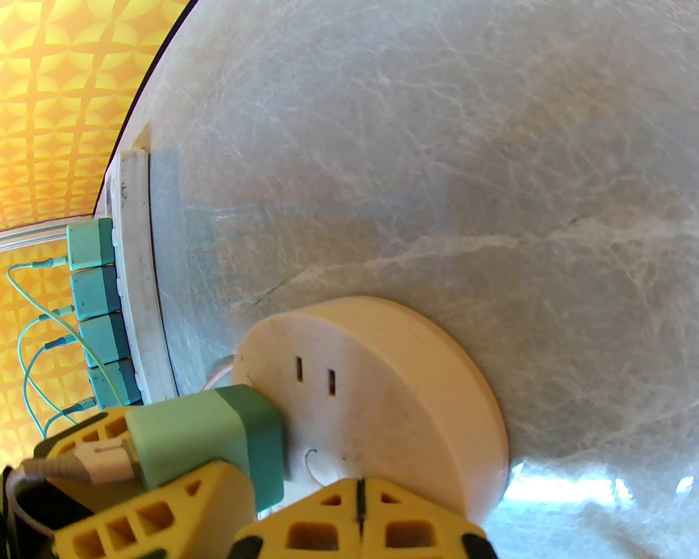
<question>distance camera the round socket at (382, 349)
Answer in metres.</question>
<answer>0.083</answer>
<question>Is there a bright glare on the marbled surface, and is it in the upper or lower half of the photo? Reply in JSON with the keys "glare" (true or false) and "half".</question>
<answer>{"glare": true, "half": "lower"}</answer>
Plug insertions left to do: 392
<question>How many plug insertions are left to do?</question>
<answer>392 plug insertions</answer>
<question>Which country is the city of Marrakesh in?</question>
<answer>Morocco</answer>
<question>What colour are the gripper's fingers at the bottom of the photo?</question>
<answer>Yellow, with some black</answer>
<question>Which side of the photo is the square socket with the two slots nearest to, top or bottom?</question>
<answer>The bottom, but the socket is round, not square</answer>
